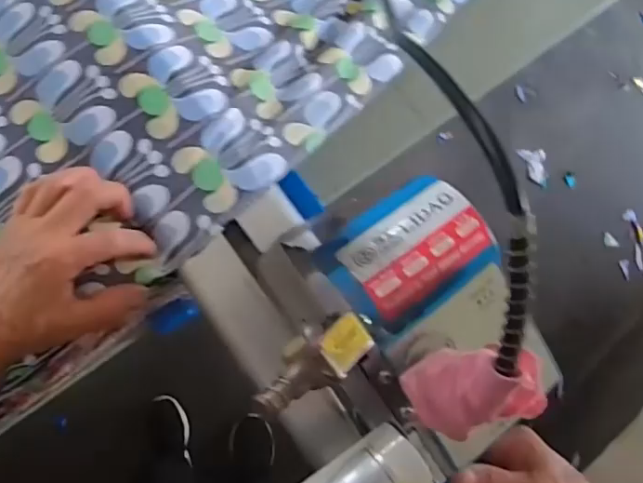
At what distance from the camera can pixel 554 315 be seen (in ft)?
4.37

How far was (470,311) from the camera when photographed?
29.2cm

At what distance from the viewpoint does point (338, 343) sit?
0.869 feet

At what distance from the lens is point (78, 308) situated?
1.073 ft

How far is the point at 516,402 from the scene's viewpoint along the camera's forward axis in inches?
8.08

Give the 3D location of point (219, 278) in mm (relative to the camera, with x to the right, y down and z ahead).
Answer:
(-69, 25, 378)

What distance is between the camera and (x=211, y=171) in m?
0.39

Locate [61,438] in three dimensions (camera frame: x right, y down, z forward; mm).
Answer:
(-575, 444, 1136)

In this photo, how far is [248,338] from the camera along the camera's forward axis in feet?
1.25

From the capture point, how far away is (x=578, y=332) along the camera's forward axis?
1.35m

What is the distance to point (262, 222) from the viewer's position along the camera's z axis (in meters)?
0.39
